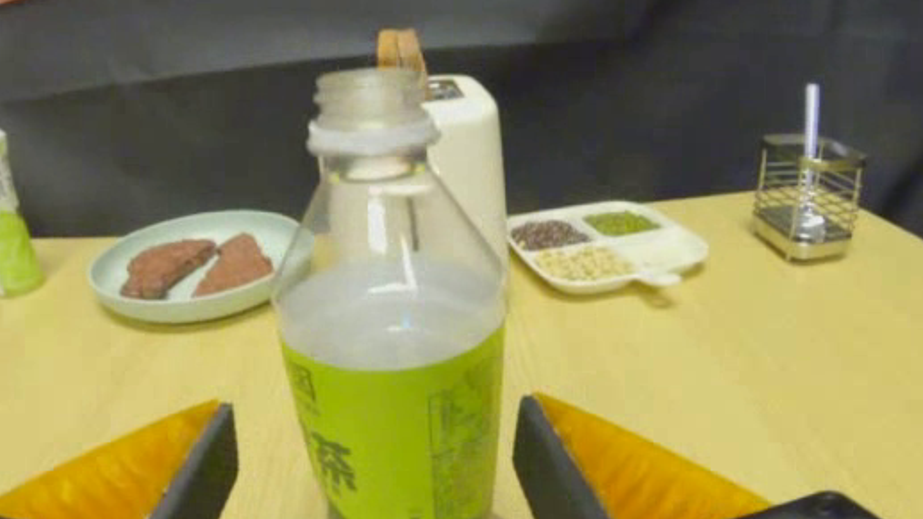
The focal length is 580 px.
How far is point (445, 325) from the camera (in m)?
0.126
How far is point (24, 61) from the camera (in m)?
0.635
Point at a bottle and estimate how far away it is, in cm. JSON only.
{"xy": [388, 284], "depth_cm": 12.7}
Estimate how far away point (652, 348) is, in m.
0.317
